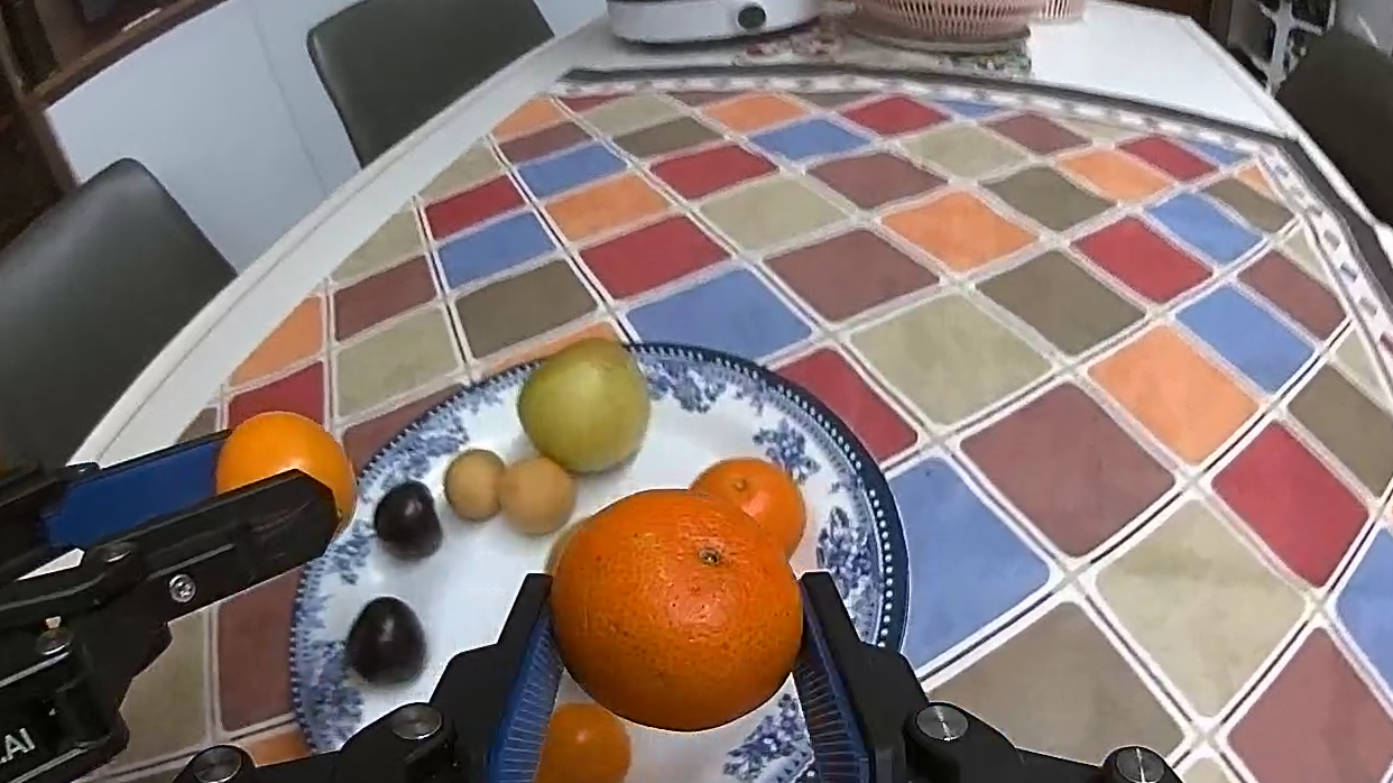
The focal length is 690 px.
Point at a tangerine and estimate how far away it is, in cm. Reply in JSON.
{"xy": [675, 597], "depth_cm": 9.9}
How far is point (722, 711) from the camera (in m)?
0.099
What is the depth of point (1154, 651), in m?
0.176
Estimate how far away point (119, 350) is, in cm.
63.2
